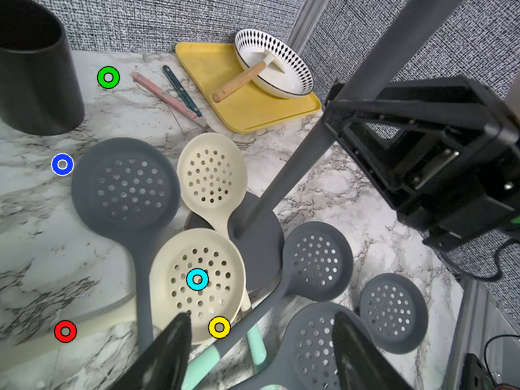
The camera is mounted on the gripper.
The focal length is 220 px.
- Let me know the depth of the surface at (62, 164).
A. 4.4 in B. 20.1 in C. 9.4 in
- C. 9.4 in
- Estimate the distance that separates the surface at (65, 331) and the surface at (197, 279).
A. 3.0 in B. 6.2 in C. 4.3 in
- C. 4.3 in
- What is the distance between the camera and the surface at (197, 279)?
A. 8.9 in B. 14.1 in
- A. 8.9 in
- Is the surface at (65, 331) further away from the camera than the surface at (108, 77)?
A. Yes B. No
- B. No
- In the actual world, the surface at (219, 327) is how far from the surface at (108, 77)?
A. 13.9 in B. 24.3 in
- A. 13.9 in
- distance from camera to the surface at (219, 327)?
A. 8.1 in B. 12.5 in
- A. 8.1 in
